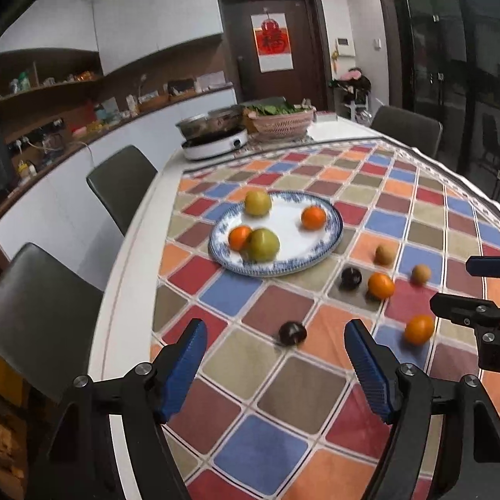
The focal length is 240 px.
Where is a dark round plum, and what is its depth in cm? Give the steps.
Location: (292, 332)
Edges: (278, 333), (306, 333)
Size in pixels = 306 - 278 = 28 px
Physical size: about 2.9 cm
Distance from the camera = focal length * physical size / size in pixels = 240 * 2.9 / 28 = 24.9 cm
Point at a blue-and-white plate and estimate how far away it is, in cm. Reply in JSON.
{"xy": [302, 249], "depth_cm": 34.1}
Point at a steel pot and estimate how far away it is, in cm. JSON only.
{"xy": [221, 120], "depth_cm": 63.7}
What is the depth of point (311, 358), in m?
0.228
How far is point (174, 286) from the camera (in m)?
0.327
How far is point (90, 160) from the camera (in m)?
0.869
